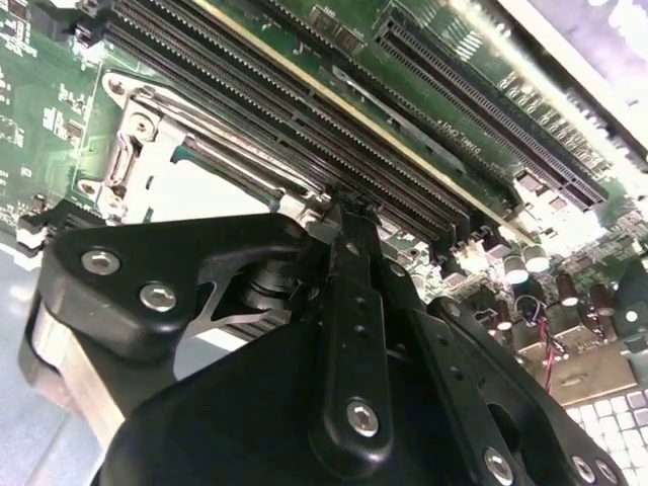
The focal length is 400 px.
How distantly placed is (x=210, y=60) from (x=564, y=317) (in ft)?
0.551

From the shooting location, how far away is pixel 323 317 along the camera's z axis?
3.45 inches

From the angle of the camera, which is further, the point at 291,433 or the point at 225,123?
the point at 225,123

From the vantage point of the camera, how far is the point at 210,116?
0.442 ft

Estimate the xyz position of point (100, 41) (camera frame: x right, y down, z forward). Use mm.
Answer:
(-64, -58, 115)

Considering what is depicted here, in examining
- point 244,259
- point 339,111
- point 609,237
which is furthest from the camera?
point 609,237

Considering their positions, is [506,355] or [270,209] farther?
[270,209]

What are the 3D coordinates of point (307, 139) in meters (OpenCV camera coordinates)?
(-0.005, -0.034, 0.135)

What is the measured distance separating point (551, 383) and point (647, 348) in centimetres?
4.1

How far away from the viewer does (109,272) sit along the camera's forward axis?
7.0 cm

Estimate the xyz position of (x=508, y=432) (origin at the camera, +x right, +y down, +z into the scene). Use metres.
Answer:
(0.042, 0.043, 0.089)

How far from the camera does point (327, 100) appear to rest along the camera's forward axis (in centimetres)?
12.3

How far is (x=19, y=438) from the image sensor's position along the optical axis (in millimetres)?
163

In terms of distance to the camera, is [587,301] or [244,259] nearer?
[244,259]

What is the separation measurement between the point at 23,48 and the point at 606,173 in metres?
0.193

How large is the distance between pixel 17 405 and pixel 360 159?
17.6 cm

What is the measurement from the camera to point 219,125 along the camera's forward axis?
136mm

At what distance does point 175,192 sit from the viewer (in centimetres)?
15.3

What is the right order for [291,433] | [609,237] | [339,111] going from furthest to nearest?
[609,237] → [339,111] → [291,433]

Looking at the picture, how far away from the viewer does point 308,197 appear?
0.153m

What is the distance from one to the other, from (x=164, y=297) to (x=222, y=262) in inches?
0.81

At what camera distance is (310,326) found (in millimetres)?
86
